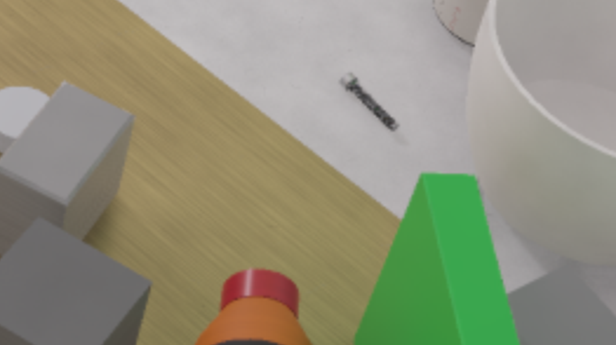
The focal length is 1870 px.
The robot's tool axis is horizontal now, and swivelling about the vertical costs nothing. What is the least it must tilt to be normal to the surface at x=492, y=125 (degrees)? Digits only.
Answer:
8
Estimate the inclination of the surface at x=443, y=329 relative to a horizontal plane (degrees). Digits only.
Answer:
90
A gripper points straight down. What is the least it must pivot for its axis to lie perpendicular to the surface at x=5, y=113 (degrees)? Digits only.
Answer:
1
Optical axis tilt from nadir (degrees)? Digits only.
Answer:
43
